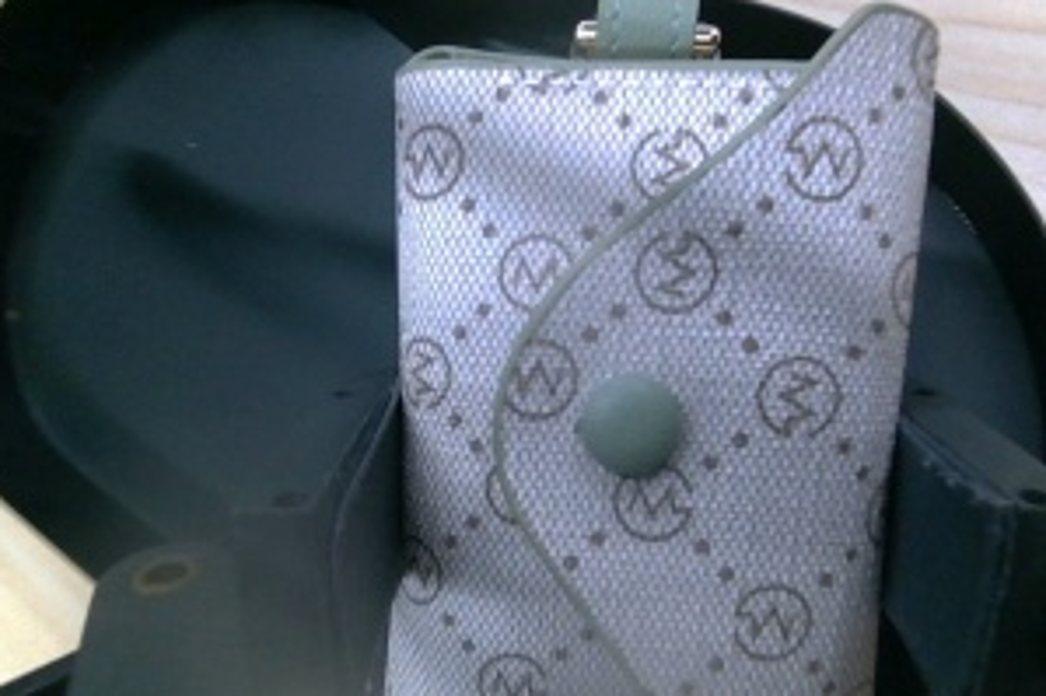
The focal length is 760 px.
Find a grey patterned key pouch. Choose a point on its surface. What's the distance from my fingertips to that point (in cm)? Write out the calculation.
Where the fingertips would meet: pixel (615, 421), depth ≈ 11.2 cm
Grey patterned key pouch: pixel (662, 208), depth ≈ 7.6 cm
Forward = object depth - fingertip depth = 7.6 - 11.2 = -3.6 cm
Right of the fingertips ≈ 0.2 cm
Down from the fingertips ≈ -2.3 cm
Distance = √(forward² + right² + down²) = √((-3.6)² + 0.2² + (-2.3)²) = 4.3 cm
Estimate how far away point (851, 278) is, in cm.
7.5
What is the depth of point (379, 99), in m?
0.19
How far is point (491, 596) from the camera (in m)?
0.09
